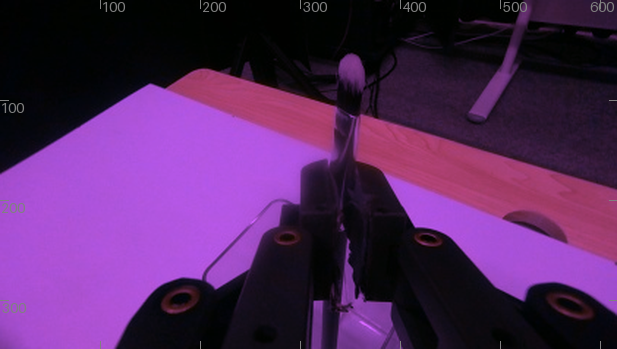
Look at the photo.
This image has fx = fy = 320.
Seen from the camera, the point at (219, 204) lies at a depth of 32 cm.
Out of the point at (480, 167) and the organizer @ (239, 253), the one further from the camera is the point at (480, 167).
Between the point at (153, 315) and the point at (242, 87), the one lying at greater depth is the point at (242, 87).
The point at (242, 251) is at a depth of 28 cm.
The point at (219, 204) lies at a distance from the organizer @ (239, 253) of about 6 cm.
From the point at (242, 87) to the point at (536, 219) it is 42 cm.
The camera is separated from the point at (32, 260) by 30 cm.
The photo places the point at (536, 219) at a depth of 28 cm.
